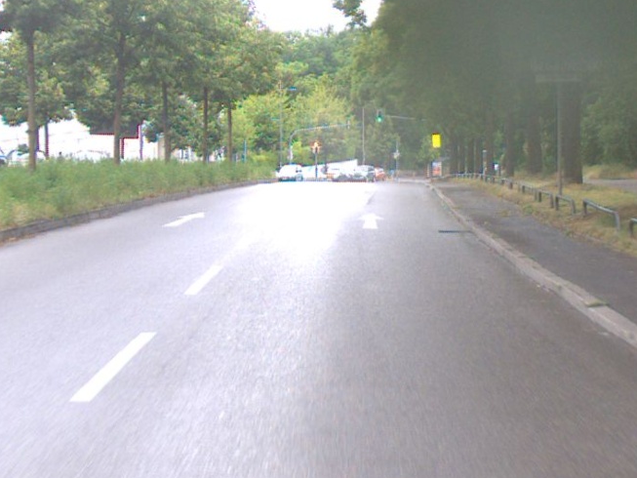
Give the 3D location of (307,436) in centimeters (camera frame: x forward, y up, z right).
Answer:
(799, -94, -5)

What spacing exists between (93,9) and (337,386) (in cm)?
2255

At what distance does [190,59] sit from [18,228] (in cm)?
2426

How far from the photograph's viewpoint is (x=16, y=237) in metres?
22.6

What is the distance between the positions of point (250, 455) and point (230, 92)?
47.9 m

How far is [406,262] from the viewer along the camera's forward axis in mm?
18777

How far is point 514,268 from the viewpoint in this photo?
707 inches

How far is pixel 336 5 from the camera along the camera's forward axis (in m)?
45.1

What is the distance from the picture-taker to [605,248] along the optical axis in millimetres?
19512

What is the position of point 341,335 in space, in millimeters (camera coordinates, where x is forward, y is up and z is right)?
(11983, -685, 178)

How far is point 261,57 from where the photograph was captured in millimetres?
56015

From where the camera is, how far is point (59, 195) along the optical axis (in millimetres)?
26423

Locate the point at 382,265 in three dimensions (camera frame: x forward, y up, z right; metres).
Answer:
(18.19, -0.29, 0.74)

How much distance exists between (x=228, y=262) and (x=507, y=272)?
327cm

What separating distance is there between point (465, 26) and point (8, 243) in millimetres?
27237

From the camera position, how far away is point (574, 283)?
1487 centimetres

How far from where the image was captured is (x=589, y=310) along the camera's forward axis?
13525 mm
